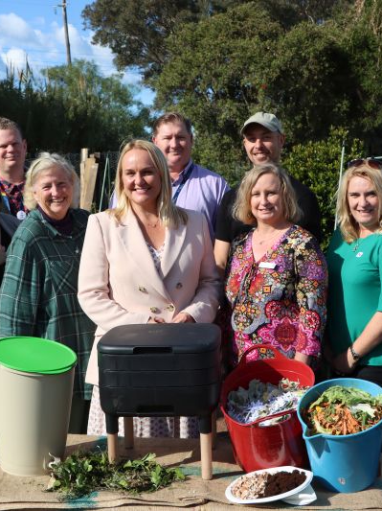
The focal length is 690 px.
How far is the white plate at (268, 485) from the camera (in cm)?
218.2
